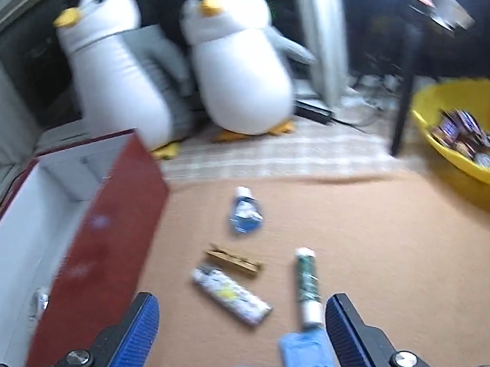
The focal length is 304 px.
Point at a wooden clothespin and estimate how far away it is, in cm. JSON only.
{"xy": [232, 261], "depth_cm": 28.3}
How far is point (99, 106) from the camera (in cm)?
37.6
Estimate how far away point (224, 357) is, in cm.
23.8
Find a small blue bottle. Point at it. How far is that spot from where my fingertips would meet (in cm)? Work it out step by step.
Where the fingertips would meet: pixel (243, 302), depth ≈ 12.9 cm
Small blue bottle: pixel (246, 213), depth ≈ 30.9 cm
Forward = object depth − fingertip depth = 30.9 − 12.9 = 18.0 cm
Right of the fingertips ≈ 0.4 cm
Down from the fingertips ≈ -4.3 cm
Distance = √(forward² + right² + down²) = √(18.0² + 0.4² + (-4.3)²) = 18.5 cm
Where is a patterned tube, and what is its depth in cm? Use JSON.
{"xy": [231, 294], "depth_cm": 26.3}
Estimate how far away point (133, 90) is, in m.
0.362
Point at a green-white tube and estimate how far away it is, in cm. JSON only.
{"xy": [307, 286], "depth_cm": 24.6}
